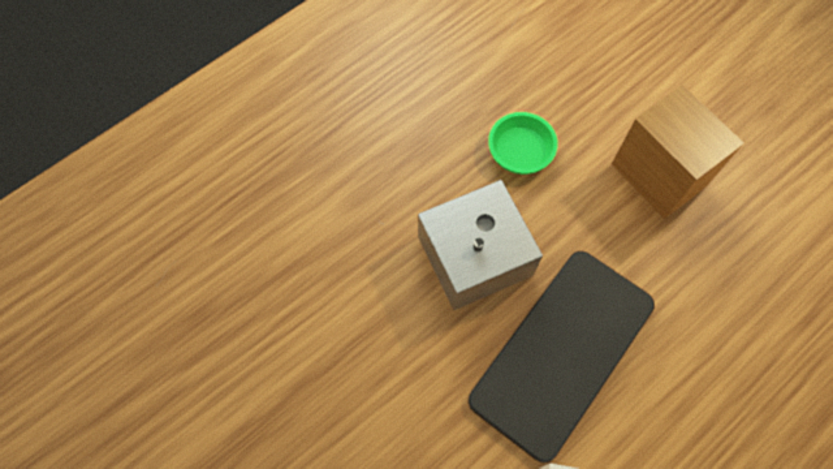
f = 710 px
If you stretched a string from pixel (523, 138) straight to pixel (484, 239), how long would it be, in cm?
About 12.8 centimeters.

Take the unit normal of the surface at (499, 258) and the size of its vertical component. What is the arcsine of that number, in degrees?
About 90 degrees.

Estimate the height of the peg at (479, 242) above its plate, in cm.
About 1.1 centimeters.

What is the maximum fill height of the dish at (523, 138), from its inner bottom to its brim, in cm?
About 1.2 centimeters.

